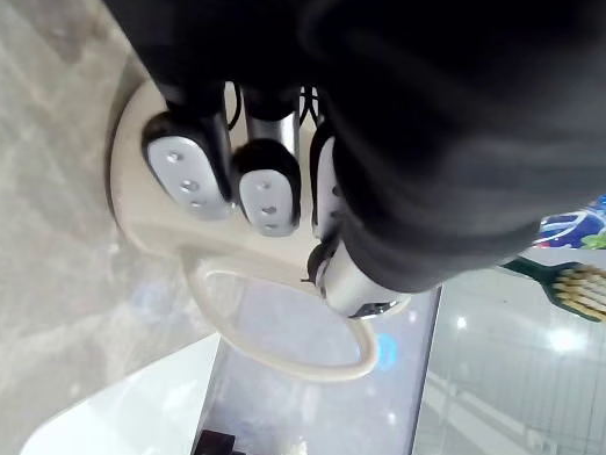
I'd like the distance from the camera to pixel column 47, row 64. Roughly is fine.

About 10 cm.

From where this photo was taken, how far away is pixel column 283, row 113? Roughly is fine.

About 10 cm.

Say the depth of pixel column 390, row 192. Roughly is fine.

About 7 cm.

